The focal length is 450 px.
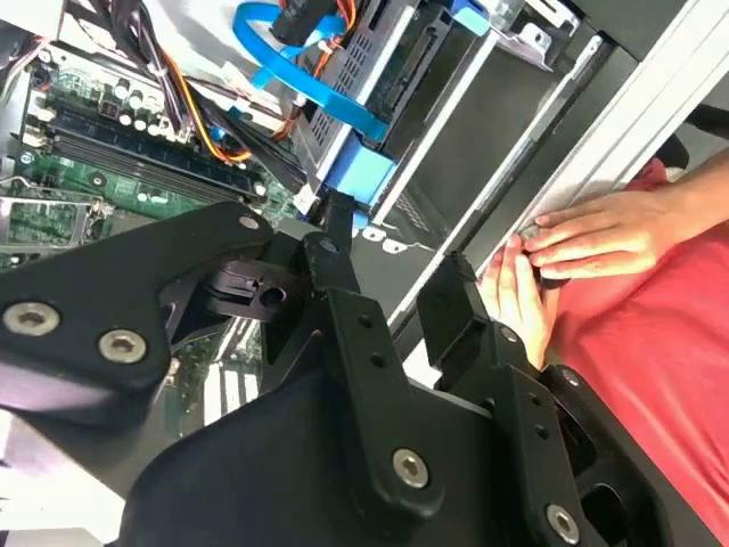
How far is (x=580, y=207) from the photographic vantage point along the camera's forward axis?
481 millimetres

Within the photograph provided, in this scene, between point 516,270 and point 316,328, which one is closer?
point 316,328

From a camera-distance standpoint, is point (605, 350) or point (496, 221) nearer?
point (496, 221)

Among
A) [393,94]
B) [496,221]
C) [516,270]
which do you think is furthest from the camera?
[516,270]

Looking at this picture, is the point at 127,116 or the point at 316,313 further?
the point at 127,116

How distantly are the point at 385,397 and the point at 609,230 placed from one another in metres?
0.454

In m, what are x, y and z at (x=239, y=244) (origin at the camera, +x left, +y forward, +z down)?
(0.027, 0.099, -0.006)

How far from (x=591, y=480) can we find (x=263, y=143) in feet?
0.838

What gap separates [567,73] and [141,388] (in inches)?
8.67

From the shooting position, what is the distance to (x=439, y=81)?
0.687 ft

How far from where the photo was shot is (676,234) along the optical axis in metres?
0.482

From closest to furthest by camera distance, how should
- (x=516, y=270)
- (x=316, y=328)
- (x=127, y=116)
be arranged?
(x=316, y=328)
(x=127, y=116)
(x=516, y=270)

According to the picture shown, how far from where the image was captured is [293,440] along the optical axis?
0.066 meters

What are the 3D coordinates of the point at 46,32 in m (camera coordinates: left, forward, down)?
(0.107, 0.151, -0.081)

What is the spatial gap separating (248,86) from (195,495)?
26.2cm

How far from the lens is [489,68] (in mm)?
289

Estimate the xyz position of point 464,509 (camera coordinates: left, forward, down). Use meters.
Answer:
(-0.015, 0.068, 0.036)

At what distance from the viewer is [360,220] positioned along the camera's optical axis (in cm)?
23.4

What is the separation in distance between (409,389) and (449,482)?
16mm

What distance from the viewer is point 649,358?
24.99 inches

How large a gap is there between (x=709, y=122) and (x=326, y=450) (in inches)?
38.95

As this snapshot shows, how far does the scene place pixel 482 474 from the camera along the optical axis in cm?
7.6

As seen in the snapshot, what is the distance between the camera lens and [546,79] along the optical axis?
0.227m
